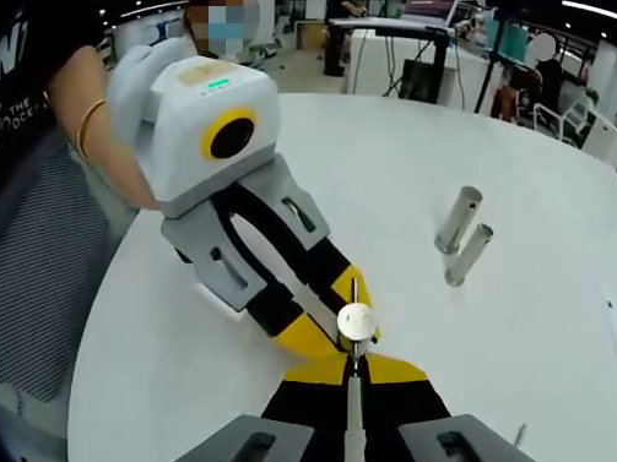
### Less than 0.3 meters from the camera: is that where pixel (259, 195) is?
yep

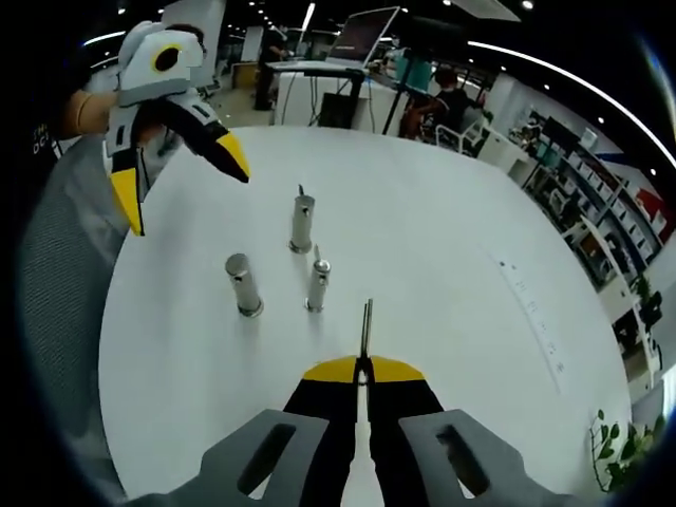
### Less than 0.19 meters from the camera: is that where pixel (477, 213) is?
nope

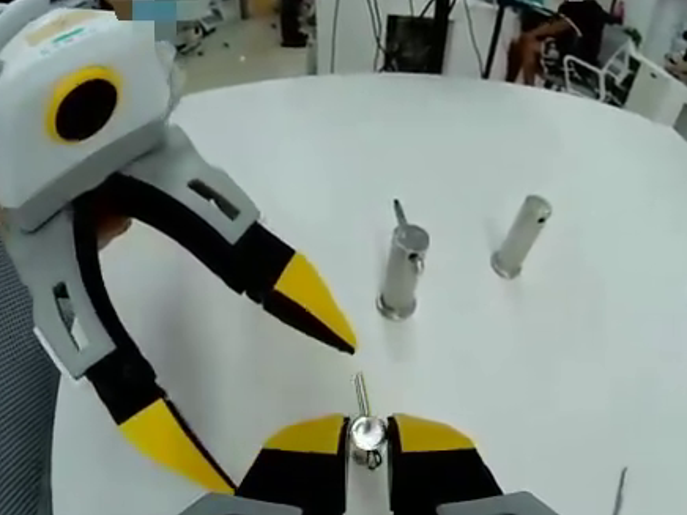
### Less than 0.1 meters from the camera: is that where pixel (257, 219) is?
nope

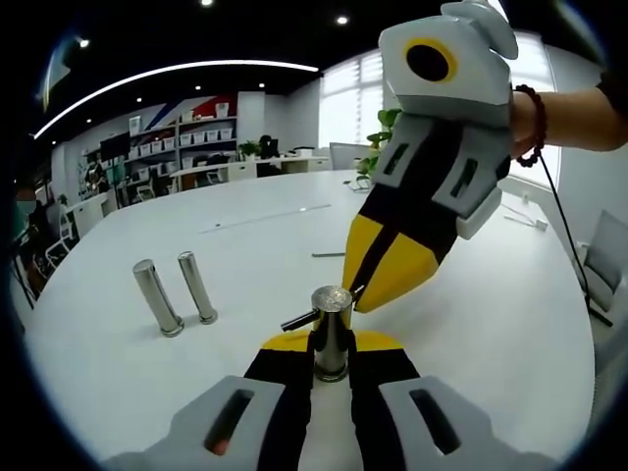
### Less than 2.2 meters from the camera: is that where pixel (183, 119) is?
nope

